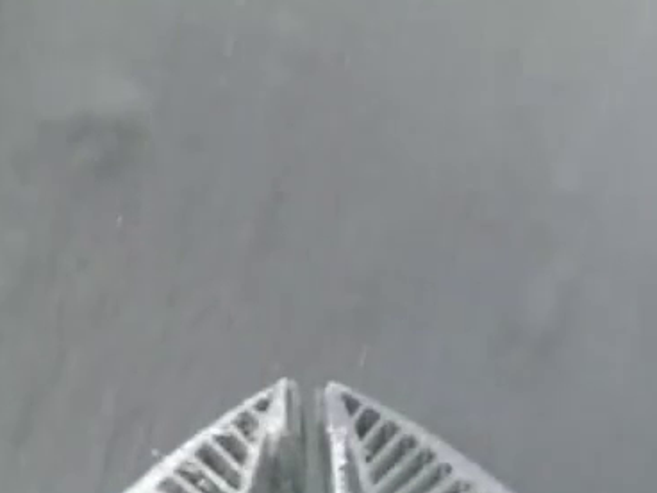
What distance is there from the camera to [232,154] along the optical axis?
0.227 m

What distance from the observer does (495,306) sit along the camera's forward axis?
0.221m

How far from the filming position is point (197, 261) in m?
0.207

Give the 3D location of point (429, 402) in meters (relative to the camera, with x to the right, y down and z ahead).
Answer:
(0.025, 0.039, 0.201)

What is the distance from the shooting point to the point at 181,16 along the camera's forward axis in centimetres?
24.8

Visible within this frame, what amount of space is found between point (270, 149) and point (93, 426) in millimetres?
92

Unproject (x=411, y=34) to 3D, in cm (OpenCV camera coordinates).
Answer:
(2.7, -6.9, 27.0)

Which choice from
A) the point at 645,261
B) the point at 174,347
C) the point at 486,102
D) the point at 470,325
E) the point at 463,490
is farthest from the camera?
the point at 486,102

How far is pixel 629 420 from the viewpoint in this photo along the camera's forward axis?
0.692 ft

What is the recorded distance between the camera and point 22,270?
0.639 feet

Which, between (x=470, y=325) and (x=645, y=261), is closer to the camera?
(x=470, y=325)

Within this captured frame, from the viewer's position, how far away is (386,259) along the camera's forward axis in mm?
220

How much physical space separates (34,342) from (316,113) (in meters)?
0.104

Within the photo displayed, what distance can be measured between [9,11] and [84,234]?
74 millimetres

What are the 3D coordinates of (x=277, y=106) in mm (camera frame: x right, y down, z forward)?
(-15, -41, 240)

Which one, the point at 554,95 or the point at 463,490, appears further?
the point at 554,95

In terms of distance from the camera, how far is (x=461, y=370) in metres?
0.208

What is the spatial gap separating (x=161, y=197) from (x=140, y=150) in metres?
0.015

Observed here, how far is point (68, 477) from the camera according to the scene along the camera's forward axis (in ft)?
0.564

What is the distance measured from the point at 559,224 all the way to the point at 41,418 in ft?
0.502

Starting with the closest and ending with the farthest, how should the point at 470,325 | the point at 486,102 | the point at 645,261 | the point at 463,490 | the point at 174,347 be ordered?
the point at 463,490
the point at 174,347
the point at 470,325
the point at 645,261
the point at 486,102

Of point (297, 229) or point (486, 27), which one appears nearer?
point (297, 229)

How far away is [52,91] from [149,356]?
8.0 centimetres
